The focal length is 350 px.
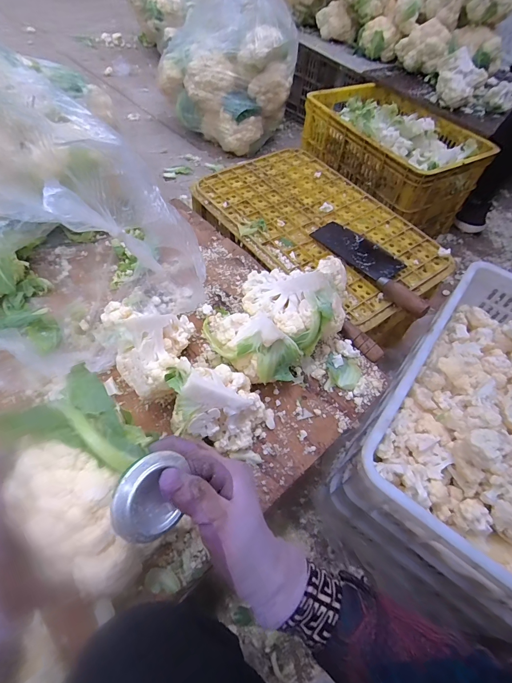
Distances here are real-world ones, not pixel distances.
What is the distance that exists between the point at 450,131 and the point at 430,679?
4.899 ft

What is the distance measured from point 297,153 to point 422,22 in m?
1.03

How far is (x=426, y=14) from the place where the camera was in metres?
1.33

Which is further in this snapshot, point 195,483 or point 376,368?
point 376,368

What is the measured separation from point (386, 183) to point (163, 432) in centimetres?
97.3

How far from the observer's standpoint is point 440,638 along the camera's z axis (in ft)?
0.87

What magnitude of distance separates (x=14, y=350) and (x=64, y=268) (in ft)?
0.66

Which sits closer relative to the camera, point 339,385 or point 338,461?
point 339,385

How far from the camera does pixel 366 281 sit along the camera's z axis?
0.64m

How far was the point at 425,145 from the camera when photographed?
3.886 feet

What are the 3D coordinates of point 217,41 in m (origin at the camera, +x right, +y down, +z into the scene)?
(-0.142, -1.107, 1.280)

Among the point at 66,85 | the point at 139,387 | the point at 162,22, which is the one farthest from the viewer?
the point at 162,22

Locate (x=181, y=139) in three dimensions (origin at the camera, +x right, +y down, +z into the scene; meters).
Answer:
(-0.321, -0.867, 1.488)

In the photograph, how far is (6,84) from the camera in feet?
1.61

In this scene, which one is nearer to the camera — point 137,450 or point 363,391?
point 137,450

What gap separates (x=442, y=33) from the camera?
1312 millimetres

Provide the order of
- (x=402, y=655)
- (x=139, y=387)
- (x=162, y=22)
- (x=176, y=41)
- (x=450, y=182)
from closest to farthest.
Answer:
(x=402, y=655)
(x=139, y=387)
(x=450, y=182)
(x=176, y=41)
(x=162, y=22)

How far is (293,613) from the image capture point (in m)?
0.25

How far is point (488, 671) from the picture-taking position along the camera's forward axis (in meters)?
0.25

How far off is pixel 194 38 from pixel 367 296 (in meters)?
1.36

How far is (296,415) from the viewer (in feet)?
1.58

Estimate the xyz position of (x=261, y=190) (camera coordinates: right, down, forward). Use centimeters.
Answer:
(1.2, -34.4, 79.1)

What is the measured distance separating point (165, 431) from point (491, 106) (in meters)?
1.67
